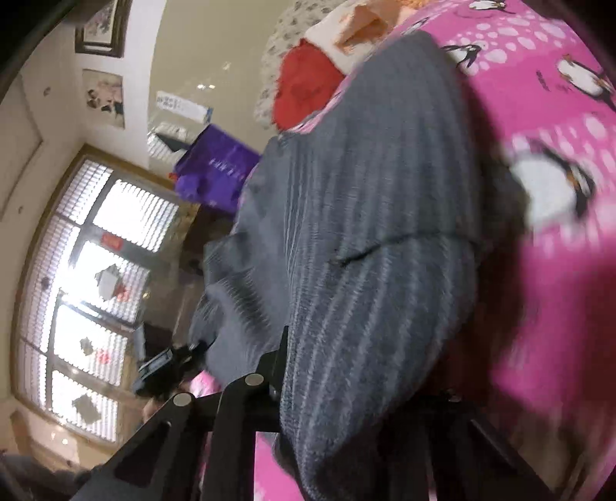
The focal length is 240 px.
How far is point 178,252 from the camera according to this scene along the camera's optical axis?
240.2 centimetres

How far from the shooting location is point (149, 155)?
1.920 meters

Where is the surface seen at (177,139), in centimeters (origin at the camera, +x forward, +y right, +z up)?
(165.2, -120.1, 119.2)

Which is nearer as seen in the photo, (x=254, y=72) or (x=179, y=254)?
(x=254, y=72)

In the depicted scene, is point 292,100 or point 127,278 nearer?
point 292,100

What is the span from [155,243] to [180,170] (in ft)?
6.722

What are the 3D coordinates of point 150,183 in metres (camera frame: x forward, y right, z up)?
(2.251, -1.931, 1.072)

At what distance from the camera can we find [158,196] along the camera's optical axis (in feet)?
7.579

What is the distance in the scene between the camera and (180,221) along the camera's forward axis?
227.7 cm

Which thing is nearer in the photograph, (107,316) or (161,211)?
(107,316)

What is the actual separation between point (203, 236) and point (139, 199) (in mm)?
1288

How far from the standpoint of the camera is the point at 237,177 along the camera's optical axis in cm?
75.5

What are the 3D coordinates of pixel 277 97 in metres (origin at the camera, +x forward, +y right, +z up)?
(0.732, -0.129, 0.673)

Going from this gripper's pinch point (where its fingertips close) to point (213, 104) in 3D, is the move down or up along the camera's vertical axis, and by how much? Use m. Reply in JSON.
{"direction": "up", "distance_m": 1.199}

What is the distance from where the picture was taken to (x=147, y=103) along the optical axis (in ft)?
3.985

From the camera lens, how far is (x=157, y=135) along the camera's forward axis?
5.278 ft

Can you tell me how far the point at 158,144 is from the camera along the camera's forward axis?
5.664 feet

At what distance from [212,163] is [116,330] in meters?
2.314

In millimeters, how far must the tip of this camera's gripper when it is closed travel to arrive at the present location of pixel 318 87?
812

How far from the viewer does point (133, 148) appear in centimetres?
180.6

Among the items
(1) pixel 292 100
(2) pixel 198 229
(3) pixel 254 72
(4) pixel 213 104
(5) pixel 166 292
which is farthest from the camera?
(5) pixel 166 292

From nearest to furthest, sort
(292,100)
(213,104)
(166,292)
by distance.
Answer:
(292,100)
(213,104)
(166,292)

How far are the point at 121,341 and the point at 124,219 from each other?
1369mm

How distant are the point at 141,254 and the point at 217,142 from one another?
2163 mm

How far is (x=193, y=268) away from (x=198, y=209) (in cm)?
80.4

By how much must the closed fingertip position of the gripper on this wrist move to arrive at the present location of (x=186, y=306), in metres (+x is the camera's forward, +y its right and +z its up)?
(2.281, -1.408, -0.359)
